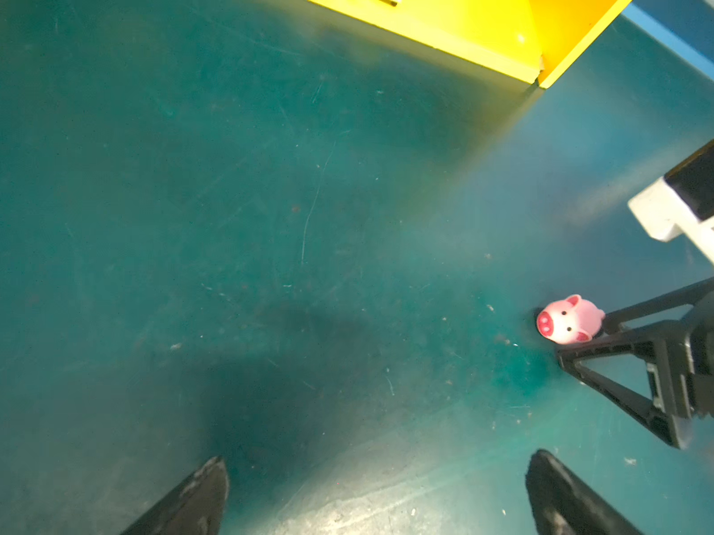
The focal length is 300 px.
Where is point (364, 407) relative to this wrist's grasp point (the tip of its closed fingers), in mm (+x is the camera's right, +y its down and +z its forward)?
(0, 16, 75)

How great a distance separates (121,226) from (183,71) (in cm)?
10.0

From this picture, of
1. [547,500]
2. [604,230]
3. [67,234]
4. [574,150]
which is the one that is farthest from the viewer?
[574,150]

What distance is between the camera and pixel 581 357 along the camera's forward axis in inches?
7.67

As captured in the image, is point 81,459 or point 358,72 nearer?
point 81,459

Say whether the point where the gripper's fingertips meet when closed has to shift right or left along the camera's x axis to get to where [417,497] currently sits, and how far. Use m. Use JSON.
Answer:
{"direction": "right", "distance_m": 0.029}

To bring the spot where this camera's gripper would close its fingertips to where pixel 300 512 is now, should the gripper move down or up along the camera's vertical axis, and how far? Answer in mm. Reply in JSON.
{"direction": "down", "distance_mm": 53}

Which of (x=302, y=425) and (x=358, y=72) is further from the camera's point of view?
(x=358, y=72)

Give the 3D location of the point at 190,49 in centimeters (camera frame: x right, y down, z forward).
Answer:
(-10.3, -12.5, 20.5)

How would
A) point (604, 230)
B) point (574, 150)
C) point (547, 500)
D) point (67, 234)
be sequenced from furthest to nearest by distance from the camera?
point (574, 150), point (604, 230), point (67, 234), point (547, 500)

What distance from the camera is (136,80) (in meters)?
0.188

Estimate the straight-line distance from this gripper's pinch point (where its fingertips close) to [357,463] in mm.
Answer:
75

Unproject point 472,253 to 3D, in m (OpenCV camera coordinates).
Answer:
(0.088, -0.009, 0.224)

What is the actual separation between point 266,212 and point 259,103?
0.073m

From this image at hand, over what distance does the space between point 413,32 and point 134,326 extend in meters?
0.295

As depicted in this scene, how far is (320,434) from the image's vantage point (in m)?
0.153

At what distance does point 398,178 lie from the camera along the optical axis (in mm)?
224

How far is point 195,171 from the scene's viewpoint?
180 millimetres

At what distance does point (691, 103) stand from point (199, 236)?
0.693m

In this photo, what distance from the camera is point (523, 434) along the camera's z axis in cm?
18.8

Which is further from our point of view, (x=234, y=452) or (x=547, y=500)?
(x=234, y=452)

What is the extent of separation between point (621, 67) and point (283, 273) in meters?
0.525

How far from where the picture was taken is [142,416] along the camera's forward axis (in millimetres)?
135

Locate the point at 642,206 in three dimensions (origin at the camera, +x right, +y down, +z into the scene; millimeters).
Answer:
(154, -30, 155)

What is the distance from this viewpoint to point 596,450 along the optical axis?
20.2 cm

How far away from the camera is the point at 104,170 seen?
16.6 cm

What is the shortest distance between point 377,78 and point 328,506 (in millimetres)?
274
